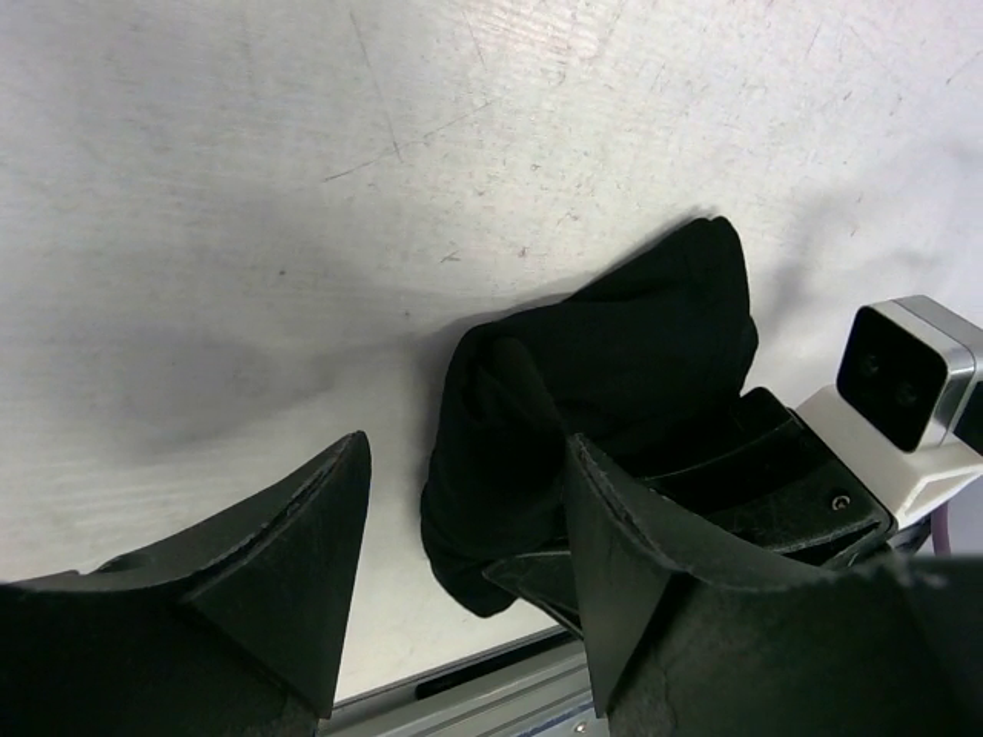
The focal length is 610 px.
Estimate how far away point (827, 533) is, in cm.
19.1
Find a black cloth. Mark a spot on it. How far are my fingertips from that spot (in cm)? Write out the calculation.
Where the fingertips would meet: at (467, 445), depth ≈ 14.9 cm
Black cloth: at (616, 364), depth ≈ 21.4 cm
Ahead = object depth - fingertip depth = 21.4 - 14.9 = 6.5 cm
Right of the fingertips ≈ 5.0 cm
Down from the fingertips ≈ -2.1 cm
Total distance = sqrt(ahead^2 + right^2 + down^2) = sqrt(6.5^2 + 5.0^2 + (-2.1)^2) = 8.5 cm
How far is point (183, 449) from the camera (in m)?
0.154
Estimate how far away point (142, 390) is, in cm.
14.1
